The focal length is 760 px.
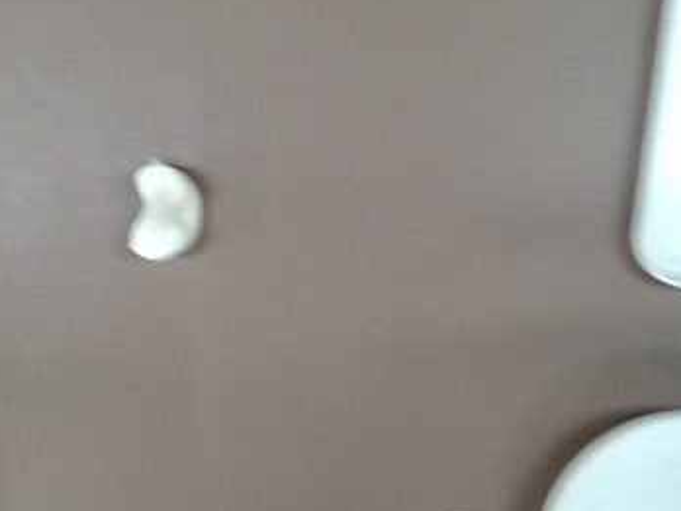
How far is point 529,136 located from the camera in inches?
20.90

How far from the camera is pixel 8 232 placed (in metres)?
0.54

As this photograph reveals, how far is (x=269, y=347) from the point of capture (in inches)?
21.38

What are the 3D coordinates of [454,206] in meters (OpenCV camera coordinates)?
(0.078, -0.033, 0.535)

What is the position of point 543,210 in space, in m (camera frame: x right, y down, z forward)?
(0.138, -0.030, 0.535)

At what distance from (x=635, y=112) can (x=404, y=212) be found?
0.17 meters

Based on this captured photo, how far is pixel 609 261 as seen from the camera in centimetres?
53.9

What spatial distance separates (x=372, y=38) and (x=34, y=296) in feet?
1.00

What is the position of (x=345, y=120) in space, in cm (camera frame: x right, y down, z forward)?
(0.2, -9.3, 52.9)

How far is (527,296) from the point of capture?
0.54 meters

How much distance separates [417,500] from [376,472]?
0.04m

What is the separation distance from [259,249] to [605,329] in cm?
24.8

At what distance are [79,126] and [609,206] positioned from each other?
373 mm

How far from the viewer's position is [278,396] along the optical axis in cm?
54.6

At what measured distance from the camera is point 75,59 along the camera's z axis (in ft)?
1.72

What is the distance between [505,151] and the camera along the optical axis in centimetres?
53.2

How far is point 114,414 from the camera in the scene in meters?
0.55

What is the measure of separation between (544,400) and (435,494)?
0.340 feet
